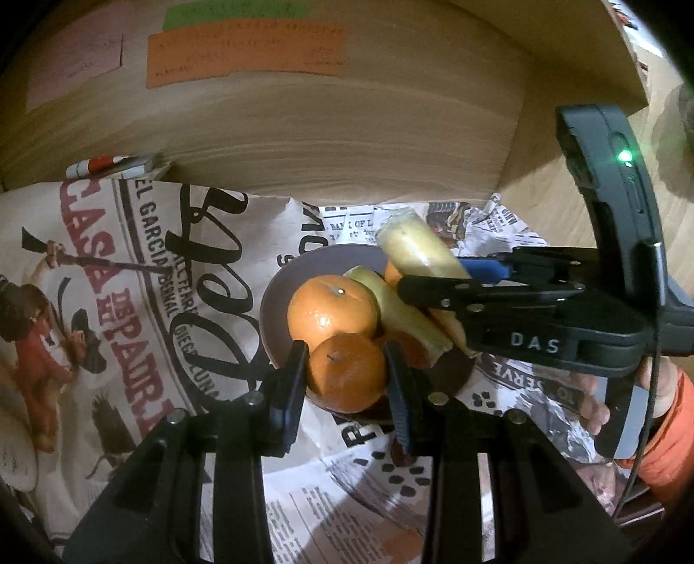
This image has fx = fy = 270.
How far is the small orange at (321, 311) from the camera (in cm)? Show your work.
True size ≈ 6.4 cm
Edges: (287, 320), (375, 299)
Apparent size = sqrt((375 - 287)^2 + (320 - 299)^2) = 90 px
Distance = focal length * true size / apparent size = 270 * 6.4 / 90 = 19.2 cm
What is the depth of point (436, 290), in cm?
13.9
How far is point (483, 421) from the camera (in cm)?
6.6
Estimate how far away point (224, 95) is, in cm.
19.4
